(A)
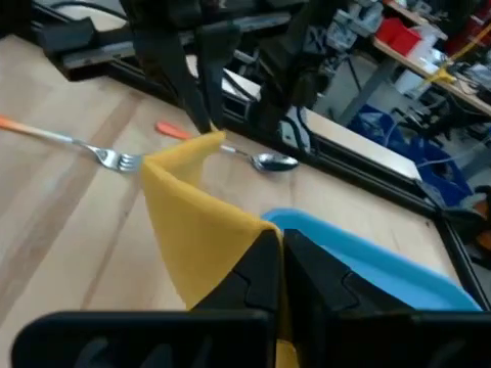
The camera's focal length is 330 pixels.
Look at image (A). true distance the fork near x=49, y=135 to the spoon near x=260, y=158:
25.9 centimetres
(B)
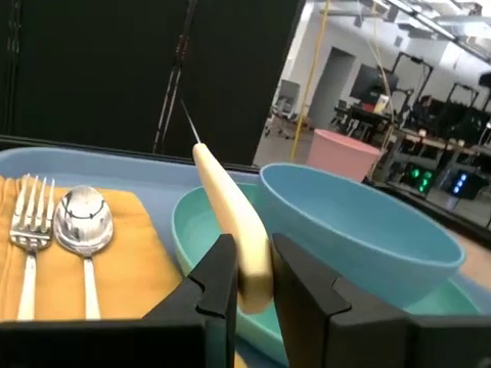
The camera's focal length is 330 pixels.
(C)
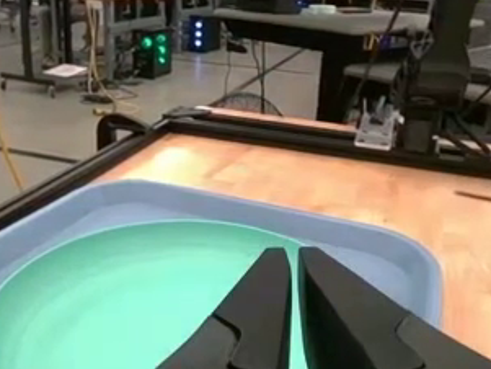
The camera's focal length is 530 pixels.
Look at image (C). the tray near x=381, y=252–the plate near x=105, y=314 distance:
26.5 centimetres
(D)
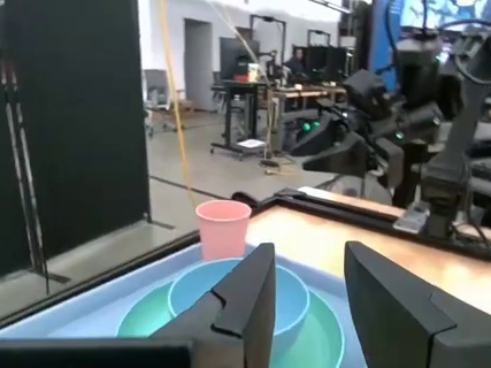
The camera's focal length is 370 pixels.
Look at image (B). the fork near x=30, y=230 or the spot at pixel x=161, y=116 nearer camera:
the fork near x=30, y=230
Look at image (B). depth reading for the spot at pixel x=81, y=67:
179.2 centimetres
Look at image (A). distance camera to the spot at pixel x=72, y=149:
34.7 centimetres
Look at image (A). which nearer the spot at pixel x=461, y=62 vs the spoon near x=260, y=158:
the spoon near x=260, y=158
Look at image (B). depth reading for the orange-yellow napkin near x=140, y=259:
23.7 centimetres
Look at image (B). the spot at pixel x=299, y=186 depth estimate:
31.7 centimetres
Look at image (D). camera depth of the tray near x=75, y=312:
49.2 centimetres
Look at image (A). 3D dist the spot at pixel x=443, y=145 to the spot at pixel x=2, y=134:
355.6 centimetres
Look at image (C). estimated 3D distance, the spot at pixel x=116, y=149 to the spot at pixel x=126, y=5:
413.8 centimetres
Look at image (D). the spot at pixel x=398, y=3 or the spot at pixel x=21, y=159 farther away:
the spot at pixel x=21, y=159
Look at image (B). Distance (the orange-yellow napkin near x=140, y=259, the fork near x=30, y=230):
7.8 centimetres
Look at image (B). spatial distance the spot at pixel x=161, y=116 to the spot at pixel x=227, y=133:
60.4 centimetres
